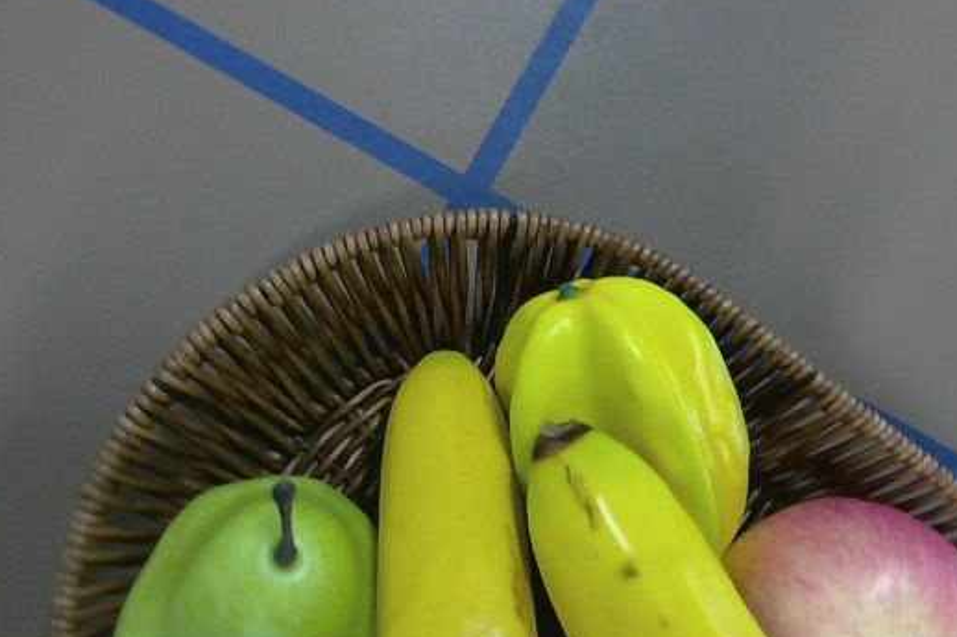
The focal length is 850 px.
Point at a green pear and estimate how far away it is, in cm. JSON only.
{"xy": [244, 630], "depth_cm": 18.7}
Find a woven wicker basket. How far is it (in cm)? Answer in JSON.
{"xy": [281, 381], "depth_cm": 25.3}
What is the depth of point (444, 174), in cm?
28.8
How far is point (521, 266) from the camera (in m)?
0.258
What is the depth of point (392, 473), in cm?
22.2
